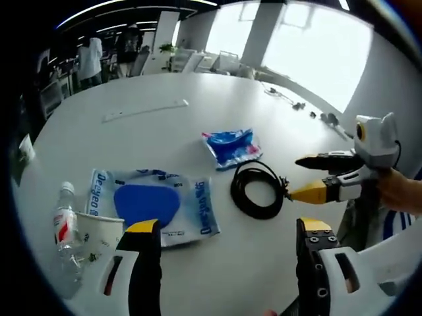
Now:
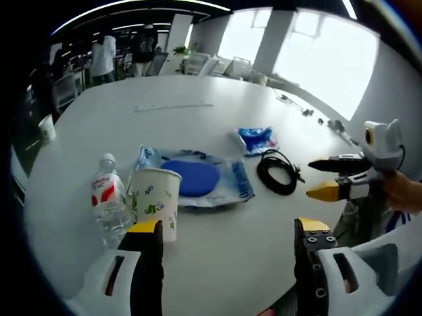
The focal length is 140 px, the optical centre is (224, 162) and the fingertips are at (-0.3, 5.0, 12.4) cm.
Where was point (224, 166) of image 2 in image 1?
[186, 188]
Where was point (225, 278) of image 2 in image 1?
out of view
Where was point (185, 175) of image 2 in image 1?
[140, 204]
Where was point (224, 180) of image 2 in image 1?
[184, 209]
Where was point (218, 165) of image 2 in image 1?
[179, 187]
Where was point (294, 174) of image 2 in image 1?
[280, 189]
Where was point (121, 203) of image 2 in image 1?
[76, 241]
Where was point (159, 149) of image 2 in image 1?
[113, 172]
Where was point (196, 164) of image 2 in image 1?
[153, 188]
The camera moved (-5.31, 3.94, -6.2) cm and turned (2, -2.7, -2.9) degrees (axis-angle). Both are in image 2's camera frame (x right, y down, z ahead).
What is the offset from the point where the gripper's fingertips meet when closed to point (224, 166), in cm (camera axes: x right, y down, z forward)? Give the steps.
Match in image 1: (186, 188)
Lens distortion: small
With the camera's turn undone = (186, 188) rotated by (-2, 2.7, 2.9) degrees = (191, 191)
Disparity in x = 191 − 224 = -33 px
Pixels from centre = 191 − 224 = -33 px
Depth = (focal length × move right − pixels from centre × move ahead) ÷ disparity = (140 × (-5.31) − (-33) × (-6.2)) ÷ (-33) = (-743.4 − 204.6) ÷ (-33) = -948 ÷ (-33) = 28.7 cm
Right of the camera = (x − centre x) × depth ÷ focal length = (224 − 224) × 28.7 ÷ 140 = 0.0 cm
Down from the camera = (y − centre y) × depth ÷ focal length = (166 − 162) × 28.7 ÷ 140 = 0.8 cm
From the fingertips = (right, down, depth) − fingertips = (0.0, 0.8, 28.7) − (-0.3, 5.0, 12.4) = (0.3, -4.2, 16.3) cm
Is that point where the fingertips would close? no
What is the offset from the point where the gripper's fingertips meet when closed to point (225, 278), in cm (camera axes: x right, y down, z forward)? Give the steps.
Match in image 1: out of view, so can't triangulate
Depth ≈ 14.0 cm
Right of the camera ≈ 0.1 cm
Down from the camera ≈ 15.6 cm
From the fingertips = (right, down, depth) − fingertips = (0.1, 15.6, 14.0) − (-0.3, 5.0, 12.4) = (0.4, 10.6, 1.6) cm
Is that point where the fingertips would close? no
